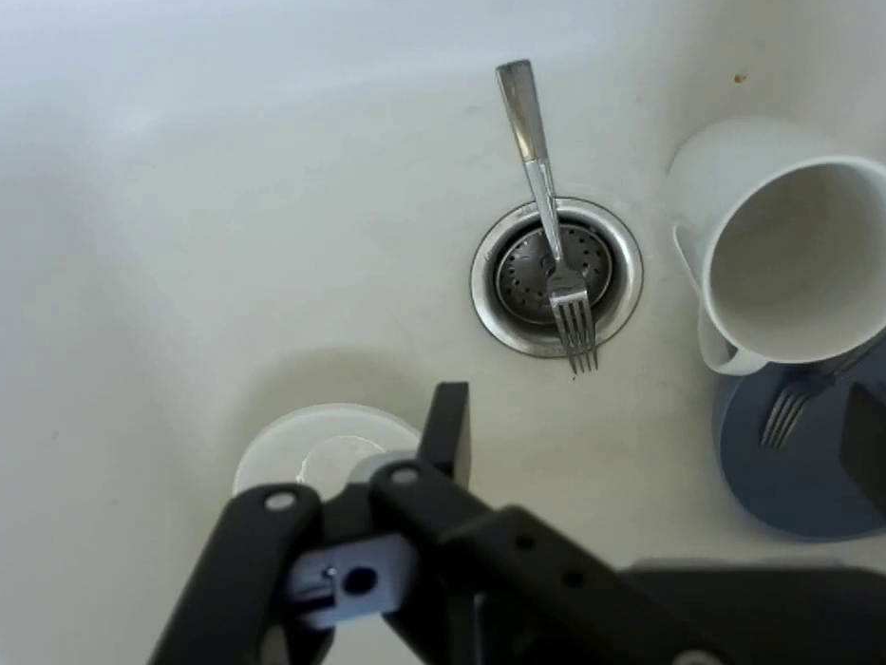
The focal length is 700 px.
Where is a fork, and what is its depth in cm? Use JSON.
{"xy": [516, 77], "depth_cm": 39.2}
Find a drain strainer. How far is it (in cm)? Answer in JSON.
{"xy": [528, 264], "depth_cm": 45.1}
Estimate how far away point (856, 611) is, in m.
0.09
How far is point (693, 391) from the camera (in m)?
0.49
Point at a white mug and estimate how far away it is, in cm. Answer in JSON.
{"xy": [799, 215], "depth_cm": 39.7}
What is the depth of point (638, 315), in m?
0.47
